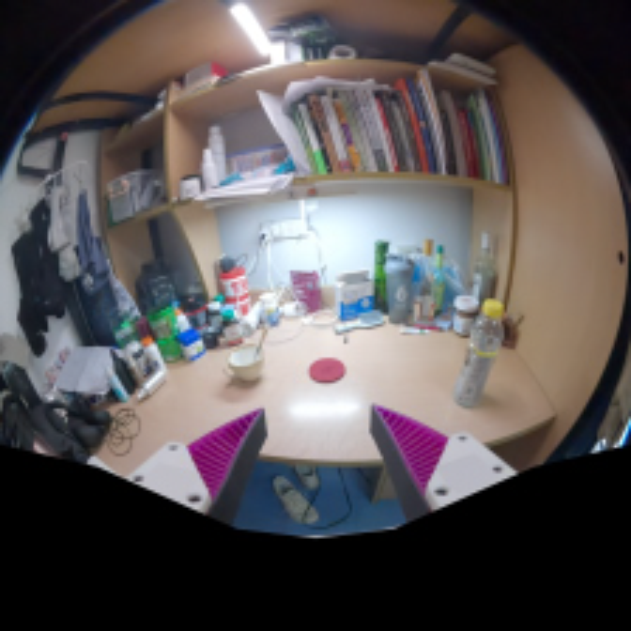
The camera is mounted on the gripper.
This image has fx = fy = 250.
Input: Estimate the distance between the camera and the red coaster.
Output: It's roughly 610 millimeters from the lens.
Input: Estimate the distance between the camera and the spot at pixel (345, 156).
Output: Close to 526 millimeters.
